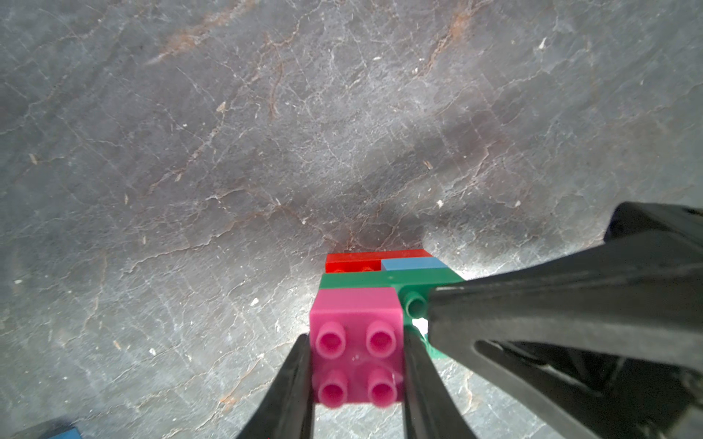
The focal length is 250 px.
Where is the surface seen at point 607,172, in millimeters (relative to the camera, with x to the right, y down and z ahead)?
(168, -26, 163)

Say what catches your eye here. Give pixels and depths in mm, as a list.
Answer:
- pink brick (355, 315): 81 mm
- green brick (388, 279): 110 mm

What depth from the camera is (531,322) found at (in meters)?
0.075

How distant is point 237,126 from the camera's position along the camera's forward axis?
0.146 m

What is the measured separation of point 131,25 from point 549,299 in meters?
0.231

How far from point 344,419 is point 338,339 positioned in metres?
0.124

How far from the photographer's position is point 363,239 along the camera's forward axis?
15.7 centimetres

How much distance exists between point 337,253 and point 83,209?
153 mm

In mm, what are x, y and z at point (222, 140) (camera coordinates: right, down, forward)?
(-79, -41, 146)

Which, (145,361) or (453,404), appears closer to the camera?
(453,404)

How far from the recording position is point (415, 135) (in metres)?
0.153

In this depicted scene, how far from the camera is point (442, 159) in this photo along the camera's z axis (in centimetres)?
15.5

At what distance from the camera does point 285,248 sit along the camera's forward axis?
0.154 m

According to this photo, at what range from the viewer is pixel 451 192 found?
0.158m

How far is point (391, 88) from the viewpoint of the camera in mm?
150

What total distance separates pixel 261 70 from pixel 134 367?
191 millimetres

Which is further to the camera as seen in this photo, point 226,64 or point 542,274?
point 226,64

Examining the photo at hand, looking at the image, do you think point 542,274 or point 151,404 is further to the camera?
point 151,404
